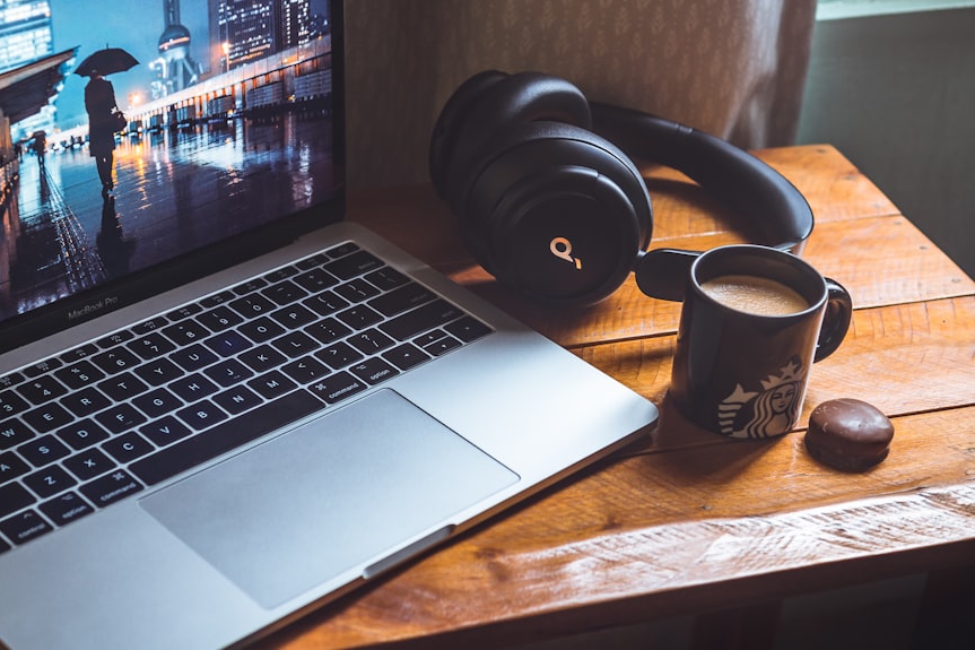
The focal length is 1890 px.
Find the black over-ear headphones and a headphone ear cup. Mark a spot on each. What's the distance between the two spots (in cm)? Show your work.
Black over-ear headphones: at (585, 185), depth ≈ 86.0 cm
Headphone ear cup: at (556, 213), depth ≈ 87.0 cm
Offset across the image ≈ 1.8 cm
Depth offset = 87.0 − 86.0 = 1.0 cm
Straight-line distance = √(offset across the image² + depth offset²) = √(1.8² + 1.0²) = 2.1 cm
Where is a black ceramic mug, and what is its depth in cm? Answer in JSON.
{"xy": [754, 339], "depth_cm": 78.8}
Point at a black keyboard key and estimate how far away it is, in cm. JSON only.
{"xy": [224, 438], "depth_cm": 78.7}
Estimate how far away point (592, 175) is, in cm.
85.9
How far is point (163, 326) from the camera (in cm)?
84.9
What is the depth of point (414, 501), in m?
0.761
